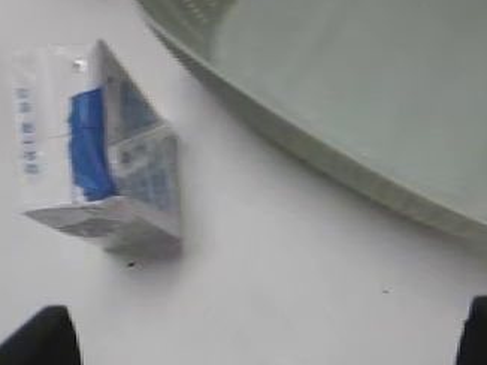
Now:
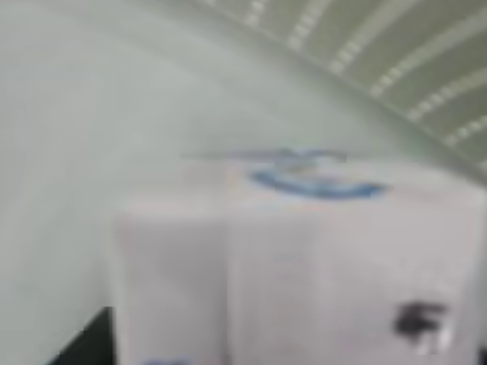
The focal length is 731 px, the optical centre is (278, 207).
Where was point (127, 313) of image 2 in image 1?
moved
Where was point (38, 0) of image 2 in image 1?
out of view
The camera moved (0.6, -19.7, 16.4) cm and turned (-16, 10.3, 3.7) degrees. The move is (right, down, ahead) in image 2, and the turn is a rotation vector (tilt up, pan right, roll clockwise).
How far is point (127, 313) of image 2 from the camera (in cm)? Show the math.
In image 1: it moved, so can't triangulate
Estimated depth ≈ 8.3 cm
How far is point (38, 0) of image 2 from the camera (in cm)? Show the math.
In image 1: out of view, so can't triangulate
Estimated depth ≈ 16.3 cm
